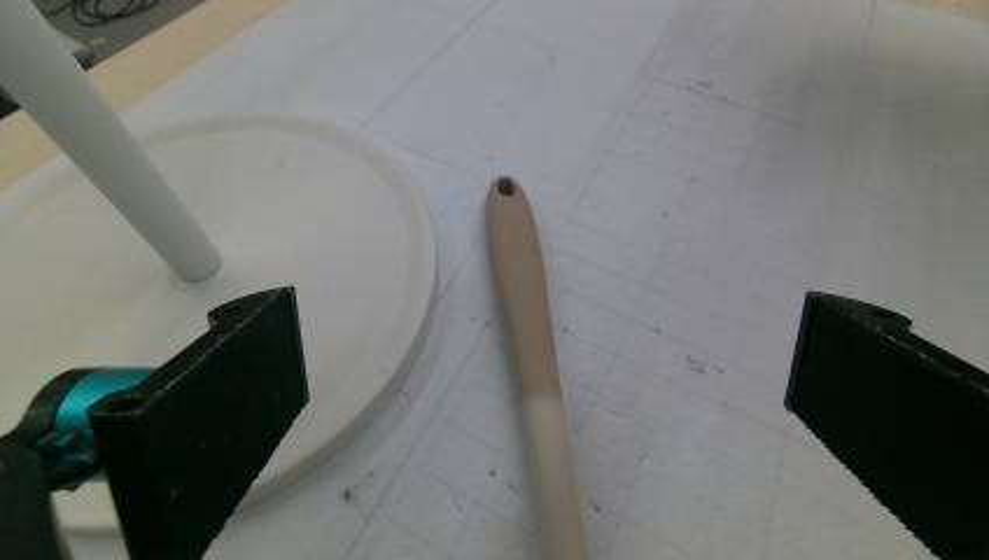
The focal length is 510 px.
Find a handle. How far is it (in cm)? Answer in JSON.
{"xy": [514, 234], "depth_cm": 22.9}
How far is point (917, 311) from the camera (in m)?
0.231
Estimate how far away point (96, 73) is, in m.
0.321
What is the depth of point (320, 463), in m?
0.185
